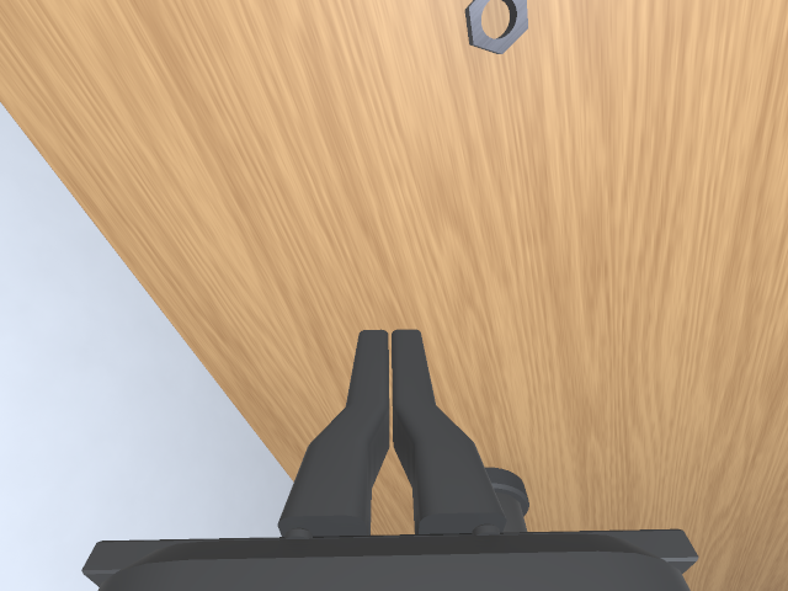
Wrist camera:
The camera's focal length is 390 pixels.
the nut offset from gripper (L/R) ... right 6 cm
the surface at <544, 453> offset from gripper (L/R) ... right 15 cm
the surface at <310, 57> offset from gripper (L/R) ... left 4 cm
